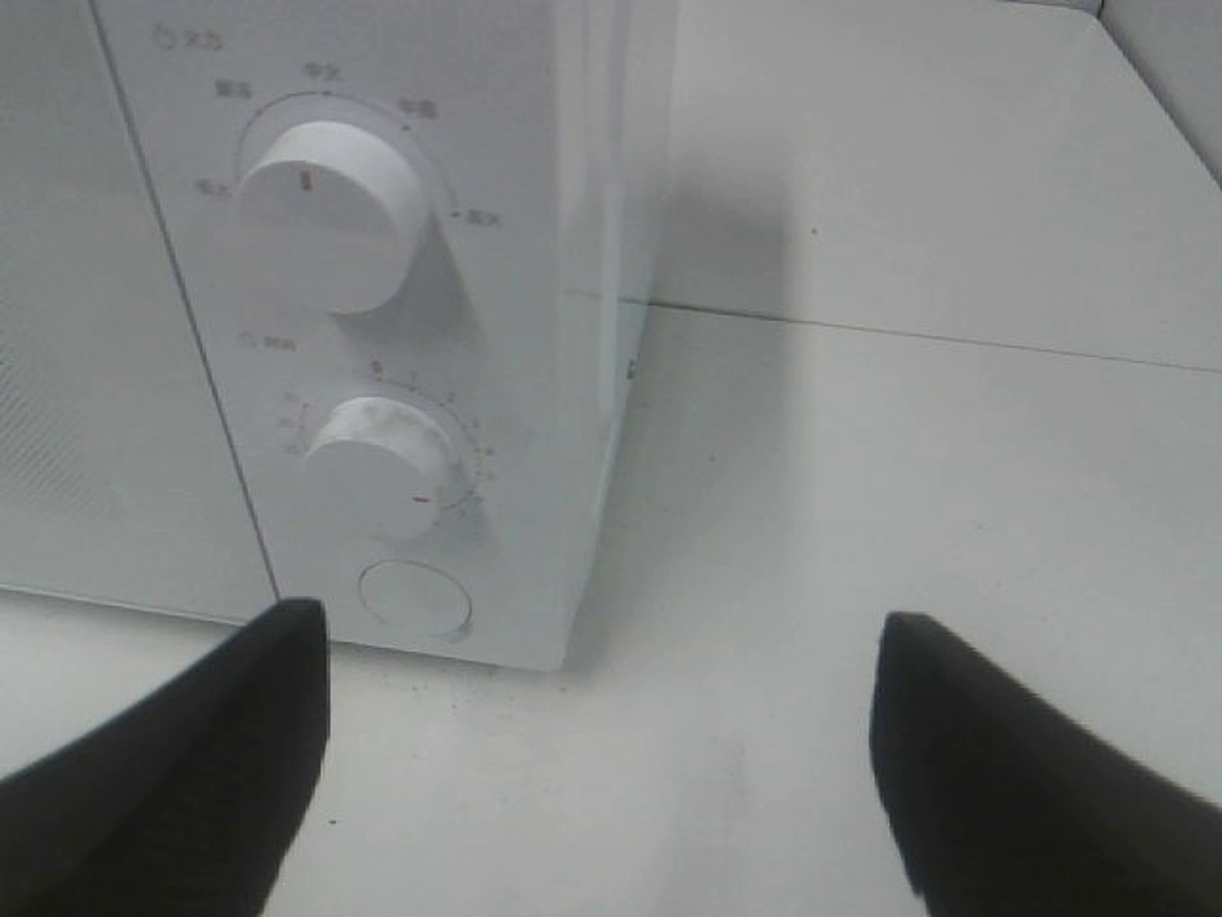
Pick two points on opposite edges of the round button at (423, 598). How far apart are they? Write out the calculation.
Physical span ~ 3.4 cm
Endpoints: (360, 585), (470, 609)
Apparent span = sqrt((470 - 360)**2 + (609 - 585)**2) = 113 px
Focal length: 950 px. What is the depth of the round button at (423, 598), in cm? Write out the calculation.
Distance from the camera = focal length * physical span / apparent span = 950 * 3.4 / 113 = 28.6 cm
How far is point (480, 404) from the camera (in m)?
0.234
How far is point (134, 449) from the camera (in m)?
0.265
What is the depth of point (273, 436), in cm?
25.2
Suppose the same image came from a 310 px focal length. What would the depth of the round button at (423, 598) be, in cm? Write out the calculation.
Distance from the camera = focal length * physical span / apparent span = 310 * 3.4 / 113 = 9.3 cm
